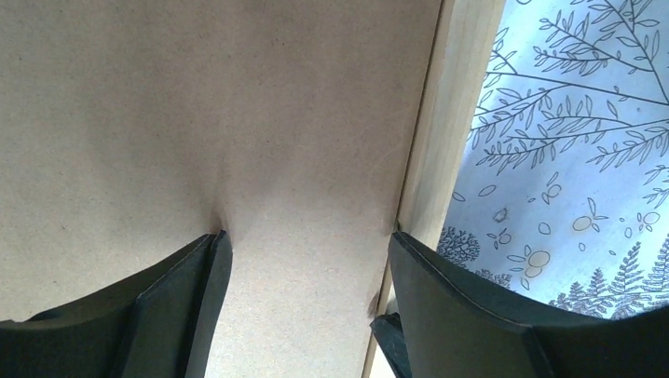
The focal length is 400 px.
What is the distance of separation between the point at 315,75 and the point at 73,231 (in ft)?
0.327

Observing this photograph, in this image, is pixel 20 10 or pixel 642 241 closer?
pixel 20 10

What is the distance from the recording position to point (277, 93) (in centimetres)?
12.5

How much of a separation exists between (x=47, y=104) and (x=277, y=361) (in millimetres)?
140

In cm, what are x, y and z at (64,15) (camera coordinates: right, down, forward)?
(-7.4, -4.8, 10.5)

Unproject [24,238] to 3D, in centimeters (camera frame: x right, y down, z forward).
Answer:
(-10.8, 1.7, 13.2)

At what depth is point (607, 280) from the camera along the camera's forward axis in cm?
20.7

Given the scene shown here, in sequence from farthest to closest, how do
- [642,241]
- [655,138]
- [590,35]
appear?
[642,241] → [655,138] → [590,35]

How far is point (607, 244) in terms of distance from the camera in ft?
0.634

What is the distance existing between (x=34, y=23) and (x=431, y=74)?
11.7 cm

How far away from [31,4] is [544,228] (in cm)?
20.3

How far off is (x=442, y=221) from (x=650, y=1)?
99mm

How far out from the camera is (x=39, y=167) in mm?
122

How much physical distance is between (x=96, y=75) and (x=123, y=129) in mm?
18

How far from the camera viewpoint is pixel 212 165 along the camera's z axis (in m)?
0.133

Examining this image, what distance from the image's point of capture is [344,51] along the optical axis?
0.122m

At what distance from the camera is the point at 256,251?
0.153 meters

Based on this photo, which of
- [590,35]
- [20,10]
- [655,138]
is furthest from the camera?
[655,138]

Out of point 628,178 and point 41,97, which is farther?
point 628,178

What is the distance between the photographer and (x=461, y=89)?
0.427ft

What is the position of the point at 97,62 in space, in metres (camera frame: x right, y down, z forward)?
(-0.069, -0.037, 0.112)

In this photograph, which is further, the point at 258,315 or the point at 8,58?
the point at 258,315

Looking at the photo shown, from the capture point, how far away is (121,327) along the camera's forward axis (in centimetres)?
6.7
